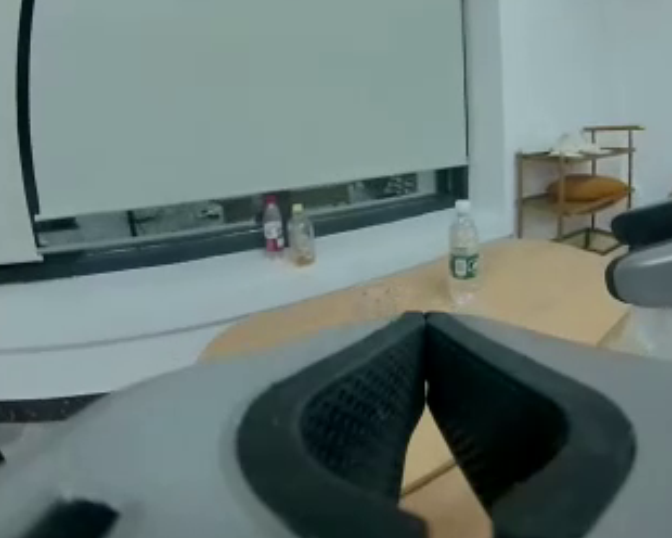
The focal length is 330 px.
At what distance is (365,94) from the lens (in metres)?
1.18

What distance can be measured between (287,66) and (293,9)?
21.9 cm

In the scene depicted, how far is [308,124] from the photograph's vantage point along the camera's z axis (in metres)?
1.16

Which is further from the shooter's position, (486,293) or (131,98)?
(131,98)

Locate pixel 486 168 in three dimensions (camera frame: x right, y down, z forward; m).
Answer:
(0.711, -0.456, 1.394)

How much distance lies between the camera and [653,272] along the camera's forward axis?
0.360 feet

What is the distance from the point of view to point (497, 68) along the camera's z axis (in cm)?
112.4

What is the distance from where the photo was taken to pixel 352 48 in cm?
108.7

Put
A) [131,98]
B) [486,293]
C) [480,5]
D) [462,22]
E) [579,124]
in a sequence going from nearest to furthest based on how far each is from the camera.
1. [486,293]
2. [131,98]
3. [480,5]
4. [462,22]
5. [579,124]

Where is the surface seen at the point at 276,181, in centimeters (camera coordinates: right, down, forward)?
(-22.7, -31.2, 120.4)

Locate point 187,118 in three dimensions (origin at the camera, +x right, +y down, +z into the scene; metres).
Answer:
(-0.522, -0.465, 1.023)

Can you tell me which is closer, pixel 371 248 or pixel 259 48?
pixel 259 48

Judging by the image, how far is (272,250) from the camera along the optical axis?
1256mm

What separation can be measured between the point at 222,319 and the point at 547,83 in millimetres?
1752

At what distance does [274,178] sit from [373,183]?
632 mm

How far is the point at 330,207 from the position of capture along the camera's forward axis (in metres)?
1.61

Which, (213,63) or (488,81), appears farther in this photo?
(488,81)

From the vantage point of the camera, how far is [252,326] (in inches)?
30.64

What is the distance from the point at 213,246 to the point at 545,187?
159.2 cm

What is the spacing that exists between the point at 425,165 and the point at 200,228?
104.0cm

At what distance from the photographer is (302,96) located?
111.0cm

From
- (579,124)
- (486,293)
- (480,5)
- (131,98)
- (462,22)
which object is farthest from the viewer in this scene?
(579,124)

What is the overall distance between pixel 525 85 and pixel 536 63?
0.15 metres
